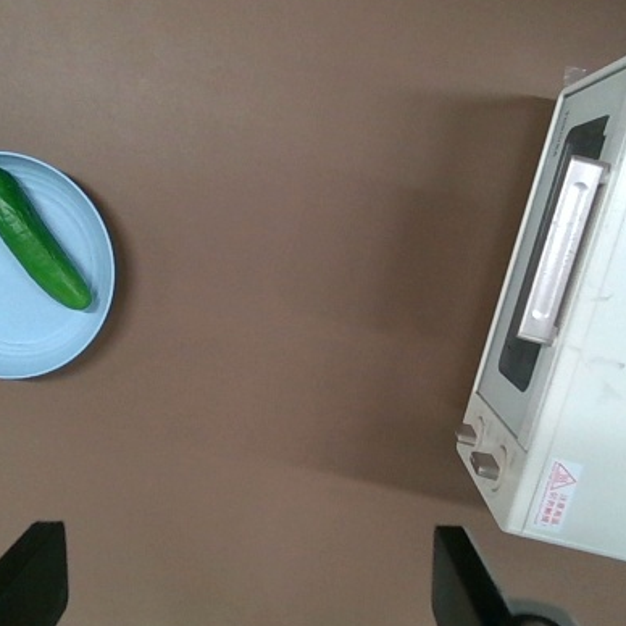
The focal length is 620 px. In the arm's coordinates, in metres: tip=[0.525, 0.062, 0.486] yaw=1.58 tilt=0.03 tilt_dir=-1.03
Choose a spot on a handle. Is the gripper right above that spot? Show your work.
Handle: pixel (586, 173)
Spot straight below the gripper: (304, 296)
Offset right in the image ≈ 0.202 m
Offset up in the image ≈ 0.106 m
Image right, in the arm's axes = (cos(yaw), sin(yaw)) = (cos(1.58), sin(1.58)) = (-0.009, 1.000)
Image up, in the arm's axes = (-sin(yaw), cos(yaw)) = (-1.000, -0.009)
Move = offset right × image right + offset up × image up = 0.202 × (-0.009, 1.000) + 0.106 × (-1.000, -0.009) = (-0.108, 0.201) m
Target = tip + move = (0.525, 0.062) + (-0.108, 0.201) = (0.417, 0.263) m
Distance to move = √((-0.108)² + 0.201²) = 0.228 m
Lined up (within 0.02 m)? 0.228 ≥ 0.02, so no
